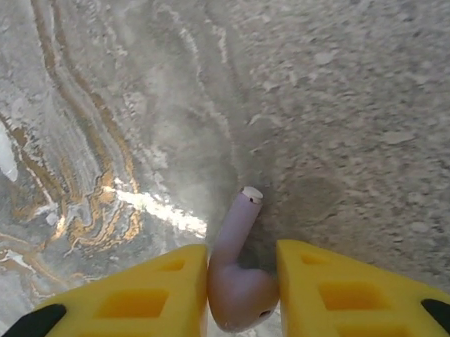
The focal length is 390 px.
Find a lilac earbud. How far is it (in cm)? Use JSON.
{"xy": [239, 296], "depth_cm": 8.6}
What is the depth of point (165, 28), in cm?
9.5
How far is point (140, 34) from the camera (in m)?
0.097
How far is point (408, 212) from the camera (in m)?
0.085
